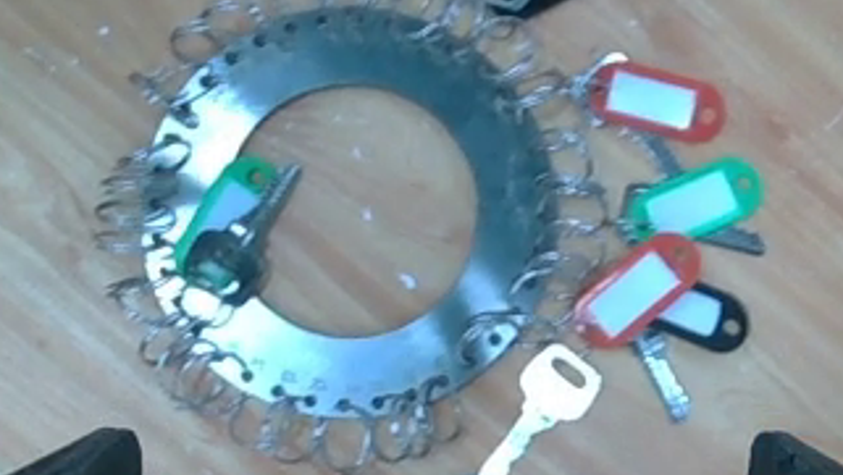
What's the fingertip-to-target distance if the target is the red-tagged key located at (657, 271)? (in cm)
About 20.9 centimeters
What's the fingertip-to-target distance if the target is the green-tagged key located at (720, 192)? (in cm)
About 23.3 centimeters
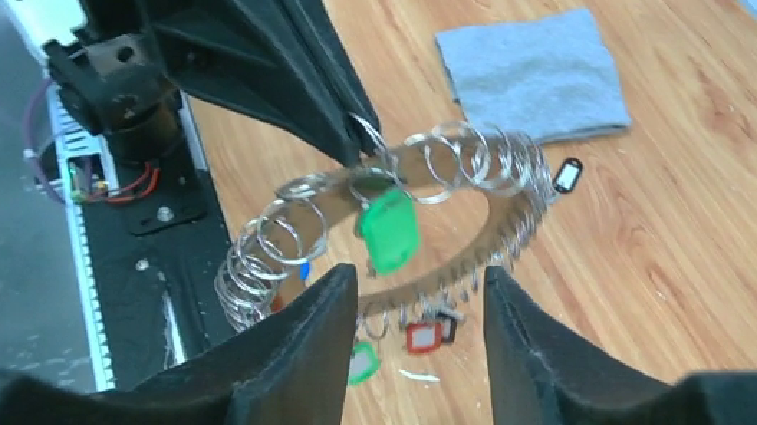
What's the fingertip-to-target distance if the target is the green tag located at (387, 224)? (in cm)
About 4.7 centimeters
